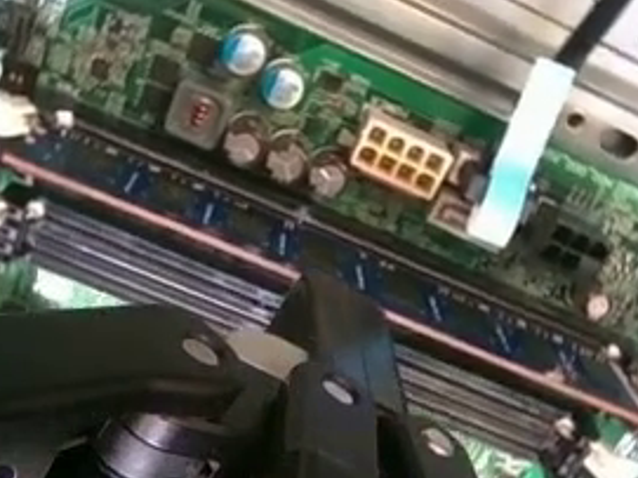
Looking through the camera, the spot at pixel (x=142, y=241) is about 19.8 cm away.
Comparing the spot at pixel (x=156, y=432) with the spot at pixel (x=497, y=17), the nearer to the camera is the spot at pixel (x=156, y=432).
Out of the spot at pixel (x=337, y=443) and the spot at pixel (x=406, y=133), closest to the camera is the spot at pixel (x=337, y=443).
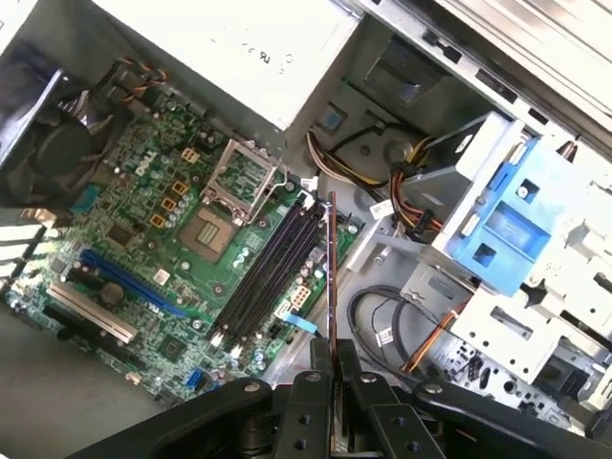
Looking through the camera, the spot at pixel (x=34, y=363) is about 31.3 cm away.
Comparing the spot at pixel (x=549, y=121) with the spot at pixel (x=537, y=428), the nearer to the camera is the spot at pixel (x=537, y=428).
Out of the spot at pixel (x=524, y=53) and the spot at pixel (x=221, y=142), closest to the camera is the spot at pixel (x=524, y=53).
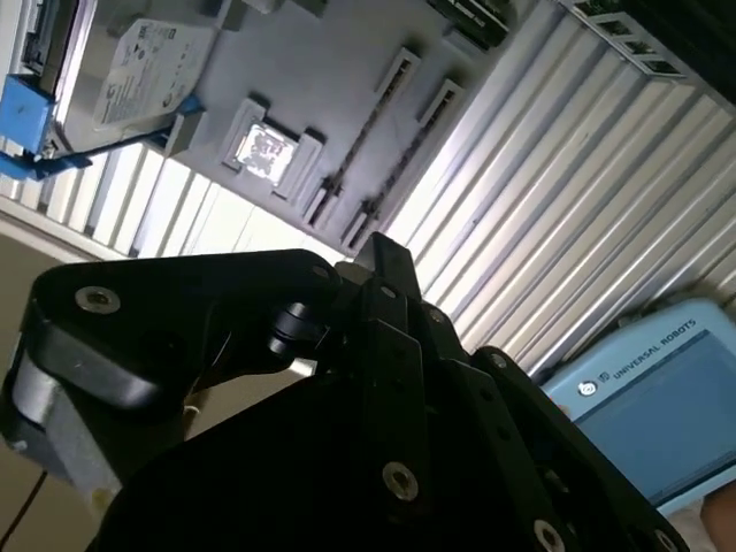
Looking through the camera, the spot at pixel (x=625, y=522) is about 7.6 cm away.
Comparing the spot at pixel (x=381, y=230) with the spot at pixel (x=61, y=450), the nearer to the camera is the spot at pixel (x=61, y=450).
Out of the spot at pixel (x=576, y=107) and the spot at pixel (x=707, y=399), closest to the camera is the spot at pixel (x=576, y=107).
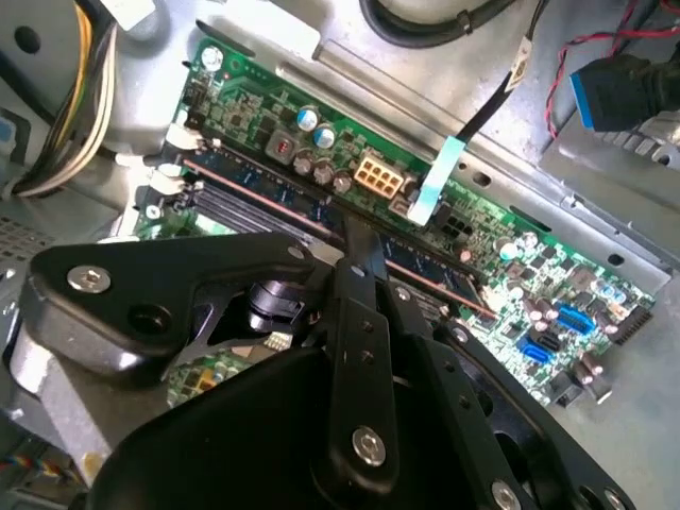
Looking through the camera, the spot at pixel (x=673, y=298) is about 20.7 cm away.
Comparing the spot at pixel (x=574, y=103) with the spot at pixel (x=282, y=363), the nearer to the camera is the spot at pixel (x=282, y=363).
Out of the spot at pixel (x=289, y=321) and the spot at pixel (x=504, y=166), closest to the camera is the spot at pixel (x=289, y=321).
